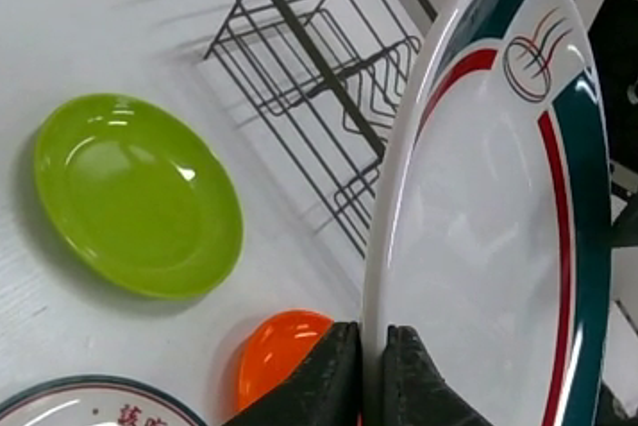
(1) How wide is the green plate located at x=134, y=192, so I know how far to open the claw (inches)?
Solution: 5.9 in
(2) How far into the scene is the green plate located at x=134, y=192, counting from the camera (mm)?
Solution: 466 mm
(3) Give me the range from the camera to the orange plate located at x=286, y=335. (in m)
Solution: 0.511 m
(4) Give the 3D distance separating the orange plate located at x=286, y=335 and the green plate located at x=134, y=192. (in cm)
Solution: 14.5 cm
